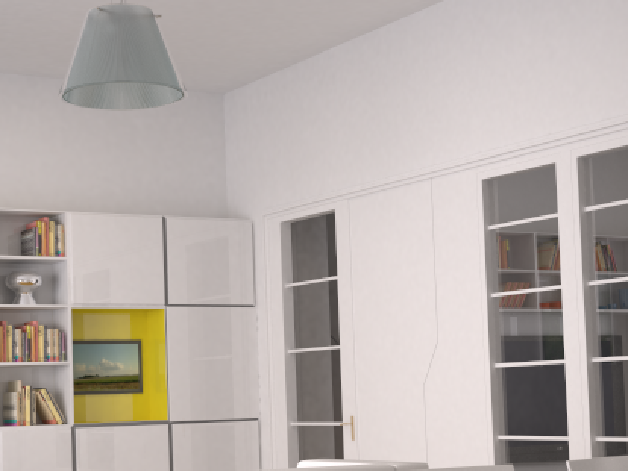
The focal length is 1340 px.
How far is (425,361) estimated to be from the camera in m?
8.23

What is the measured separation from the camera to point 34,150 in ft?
31.2

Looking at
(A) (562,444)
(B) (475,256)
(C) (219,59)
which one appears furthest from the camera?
(C) (219,59)

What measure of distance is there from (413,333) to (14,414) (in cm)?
273

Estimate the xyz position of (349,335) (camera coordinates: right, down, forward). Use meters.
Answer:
(0.23, 0.66, 8.89)

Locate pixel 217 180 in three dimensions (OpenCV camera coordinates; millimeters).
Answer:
(-739, -415, 10309)

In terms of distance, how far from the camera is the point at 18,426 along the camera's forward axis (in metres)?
8.80

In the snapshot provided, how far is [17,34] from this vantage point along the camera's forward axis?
8484 mm

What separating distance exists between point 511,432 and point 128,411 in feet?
10.2

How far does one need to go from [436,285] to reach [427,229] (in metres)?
0.36

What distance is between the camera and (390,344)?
8536 mm

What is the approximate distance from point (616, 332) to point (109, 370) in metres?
3.94

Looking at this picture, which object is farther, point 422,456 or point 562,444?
point 422,456

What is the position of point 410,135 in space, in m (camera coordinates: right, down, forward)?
(0.59, -0.62, 8.45)

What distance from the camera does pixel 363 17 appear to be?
8.50 meters

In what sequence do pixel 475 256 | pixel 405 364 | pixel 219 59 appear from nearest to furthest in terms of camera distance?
pixel 475 256 → pixel 405 364 → pixel 219 59

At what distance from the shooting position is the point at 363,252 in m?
8.82

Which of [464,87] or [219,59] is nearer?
[464,87]

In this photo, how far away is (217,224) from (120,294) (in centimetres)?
95

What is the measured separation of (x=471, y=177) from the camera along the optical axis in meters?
7.95

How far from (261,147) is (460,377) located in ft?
9.08

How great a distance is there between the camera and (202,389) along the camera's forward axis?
9575 mm
